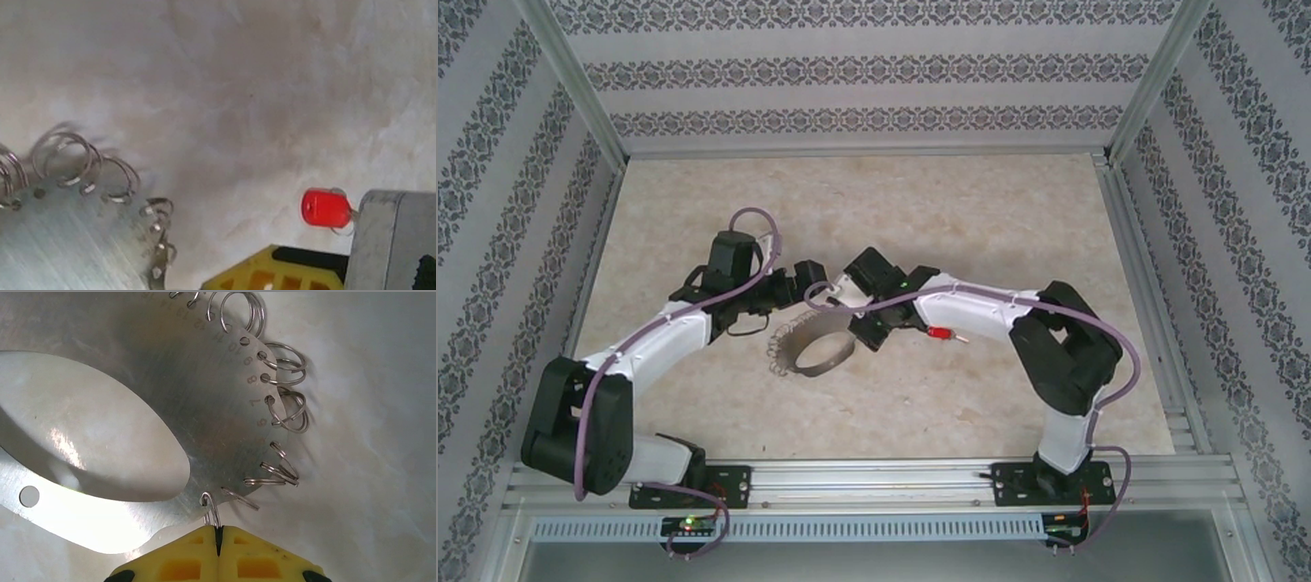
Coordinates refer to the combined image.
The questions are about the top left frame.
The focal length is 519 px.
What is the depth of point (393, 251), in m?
0.110
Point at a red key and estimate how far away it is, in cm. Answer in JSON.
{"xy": [322, 207], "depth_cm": 33.1}
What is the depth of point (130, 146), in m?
0.236
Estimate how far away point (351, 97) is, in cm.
37.3
